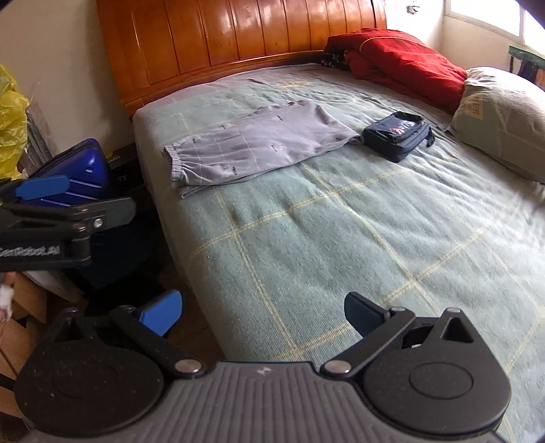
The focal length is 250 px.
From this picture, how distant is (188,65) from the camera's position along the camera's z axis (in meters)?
0.770

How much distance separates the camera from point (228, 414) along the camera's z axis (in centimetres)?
4.2

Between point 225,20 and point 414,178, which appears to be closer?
point 414,178

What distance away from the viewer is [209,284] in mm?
265

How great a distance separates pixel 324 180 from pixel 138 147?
1.693 ft

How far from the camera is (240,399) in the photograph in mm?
47

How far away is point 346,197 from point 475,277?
0.666ft

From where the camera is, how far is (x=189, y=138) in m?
0.423

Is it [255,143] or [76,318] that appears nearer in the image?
[76,318]

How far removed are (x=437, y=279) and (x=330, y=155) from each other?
10.16 inches

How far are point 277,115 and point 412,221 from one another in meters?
0.327

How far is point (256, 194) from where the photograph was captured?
33.8 cm

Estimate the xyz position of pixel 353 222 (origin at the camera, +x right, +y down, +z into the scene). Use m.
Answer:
(0.107, -0.014, 0.290)

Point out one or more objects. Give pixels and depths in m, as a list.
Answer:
- green checked bed (341, 239): 0.276 m
- dark blue pouch (397, 135): 0.379 m
- blue suitcase (78, 170): 0.535 m

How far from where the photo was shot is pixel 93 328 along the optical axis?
6.8 centimetres

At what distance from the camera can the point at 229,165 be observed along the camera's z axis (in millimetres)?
359

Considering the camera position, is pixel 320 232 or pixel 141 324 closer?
pixel 141 324

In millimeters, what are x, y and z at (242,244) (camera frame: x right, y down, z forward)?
(-25, 11, 287)
